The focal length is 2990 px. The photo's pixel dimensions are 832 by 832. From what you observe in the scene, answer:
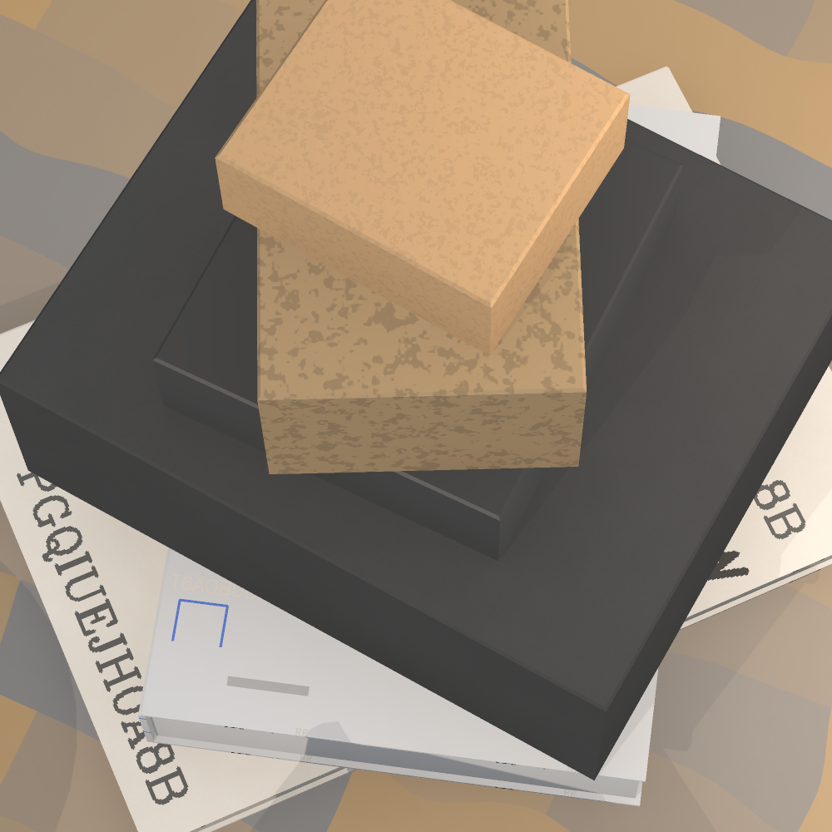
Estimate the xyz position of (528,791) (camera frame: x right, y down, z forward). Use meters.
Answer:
(0.033, 0.108, 0.861)

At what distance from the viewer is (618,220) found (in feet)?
2.572

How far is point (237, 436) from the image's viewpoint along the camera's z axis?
2.604ft

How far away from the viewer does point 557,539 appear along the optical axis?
0.786m

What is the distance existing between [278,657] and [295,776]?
0.039 metres

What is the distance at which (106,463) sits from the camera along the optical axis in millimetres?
818

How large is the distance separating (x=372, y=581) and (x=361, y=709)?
0.235ft

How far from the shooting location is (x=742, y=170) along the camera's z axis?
94.7cm

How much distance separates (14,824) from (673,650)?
0.658 feet

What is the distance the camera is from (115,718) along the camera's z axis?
871mm

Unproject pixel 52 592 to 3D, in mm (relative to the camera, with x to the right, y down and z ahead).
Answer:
(-108, 52, 886)

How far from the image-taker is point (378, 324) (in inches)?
28.25

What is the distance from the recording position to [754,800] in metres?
0.871

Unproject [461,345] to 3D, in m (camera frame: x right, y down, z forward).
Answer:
(0.011, -0.017, 0.715)

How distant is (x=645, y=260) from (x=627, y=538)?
0.076 metres

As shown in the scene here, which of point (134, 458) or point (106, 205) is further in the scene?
point (106, 205)

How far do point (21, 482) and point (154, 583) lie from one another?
2.06 inches

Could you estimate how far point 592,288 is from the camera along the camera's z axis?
777mm

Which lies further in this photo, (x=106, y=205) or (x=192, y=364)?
(x=106, y=205)

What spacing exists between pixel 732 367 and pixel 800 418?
10.6 cm
